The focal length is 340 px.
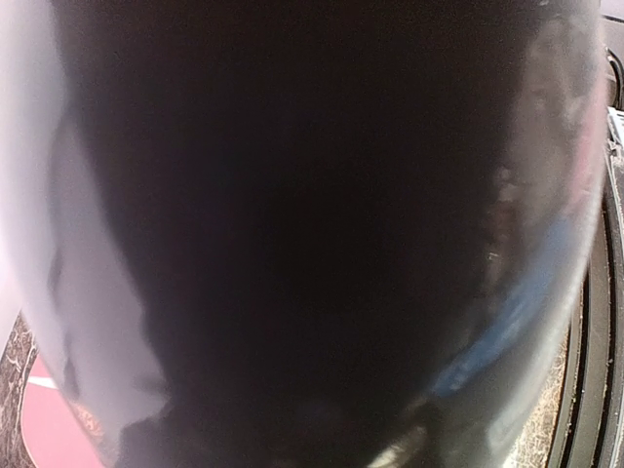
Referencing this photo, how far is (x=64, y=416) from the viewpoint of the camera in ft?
0.89

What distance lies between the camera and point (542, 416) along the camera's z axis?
0.17m

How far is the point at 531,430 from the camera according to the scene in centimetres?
17.3

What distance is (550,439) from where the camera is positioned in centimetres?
16.3

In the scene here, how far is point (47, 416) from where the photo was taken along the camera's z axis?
27.6 centimetres

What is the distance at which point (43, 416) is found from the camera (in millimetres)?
276

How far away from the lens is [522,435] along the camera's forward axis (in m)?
0.17
